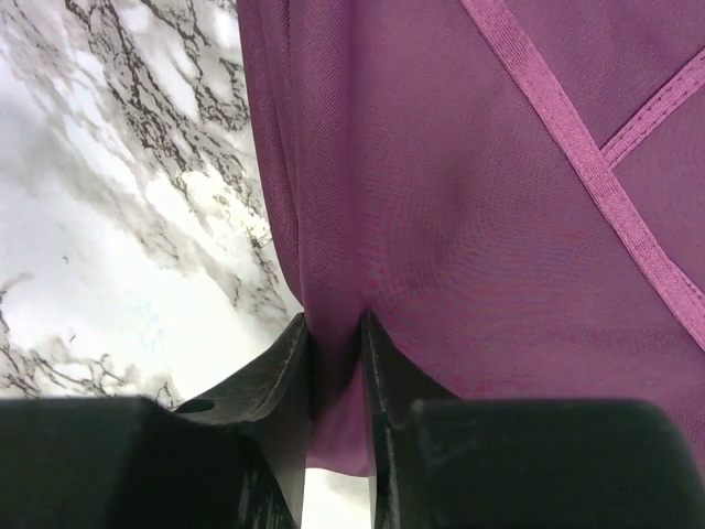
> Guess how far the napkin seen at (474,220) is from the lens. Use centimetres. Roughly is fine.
About 14 cm
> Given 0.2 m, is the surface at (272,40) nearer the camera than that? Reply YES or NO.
YES
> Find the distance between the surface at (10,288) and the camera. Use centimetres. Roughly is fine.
About 15 cm
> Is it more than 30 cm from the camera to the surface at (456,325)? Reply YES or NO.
NO
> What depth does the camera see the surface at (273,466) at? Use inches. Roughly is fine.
About 3 in
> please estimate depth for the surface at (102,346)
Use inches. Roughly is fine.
About 6 in
